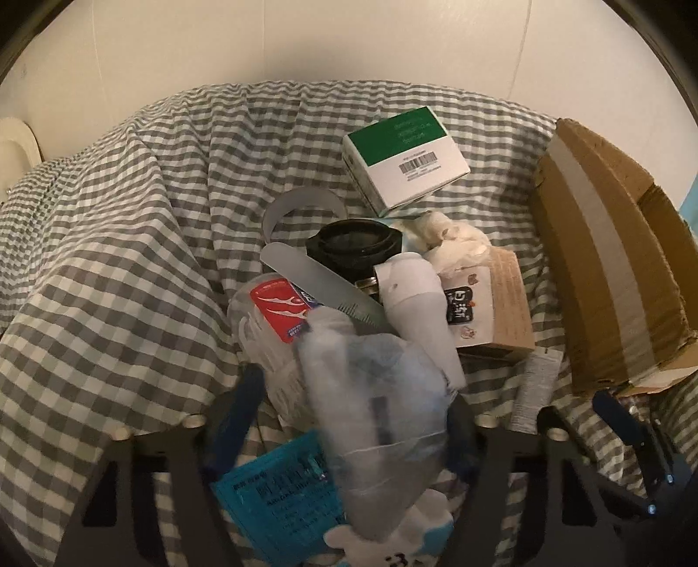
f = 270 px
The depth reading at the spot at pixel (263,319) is fifteen centimetres.
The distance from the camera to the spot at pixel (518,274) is nineteen centimetres.
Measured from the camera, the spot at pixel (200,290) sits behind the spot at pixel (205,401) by four centimetres.
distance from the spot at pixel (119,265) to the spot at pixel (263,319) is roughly ten centimetres
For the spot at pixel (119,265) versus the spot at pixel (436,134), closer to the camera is the spot at pixel (119,265).
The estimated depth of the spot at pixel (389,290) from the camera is sixteen centimetres.
